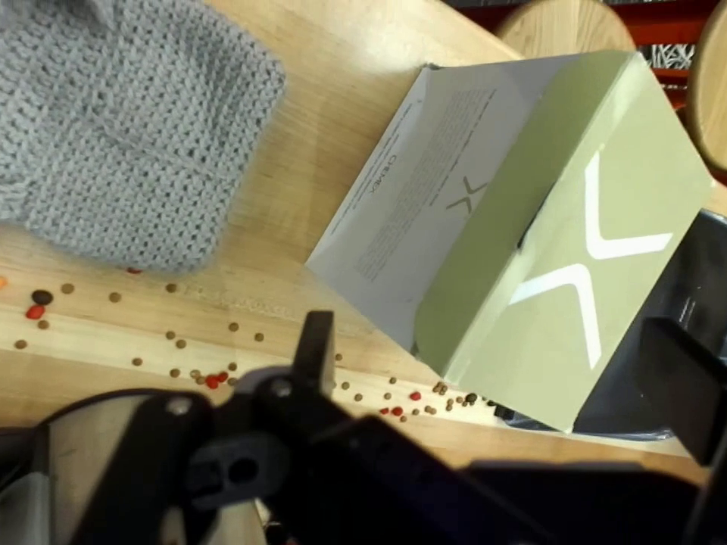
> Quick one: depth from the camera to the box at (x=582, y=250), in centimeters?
approx. 24.8 cm
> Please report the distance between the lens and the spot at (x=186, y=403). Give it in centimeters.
approx. 10.6 cm
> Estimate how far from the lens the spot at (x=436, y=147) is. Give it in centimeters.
approx. 31.7 cm
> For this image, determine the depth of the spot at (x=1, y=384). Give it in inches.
approx. 12.9 in
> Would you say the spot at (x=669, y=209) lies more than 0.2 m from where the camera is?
yes
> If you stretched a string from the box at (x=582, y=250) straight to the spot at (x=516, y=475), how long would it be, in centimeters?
approx. 17.8 cm
